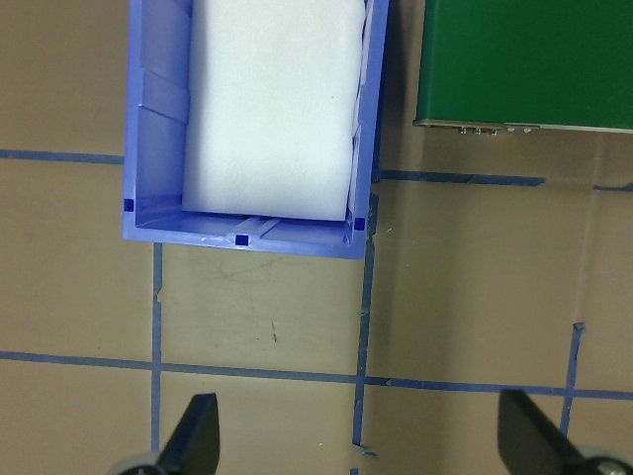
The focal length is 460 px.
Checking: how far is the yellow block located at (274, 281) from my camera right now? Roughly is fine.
No yellow block in view
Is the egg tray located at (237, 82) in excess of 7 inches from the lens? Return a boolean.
Not in view
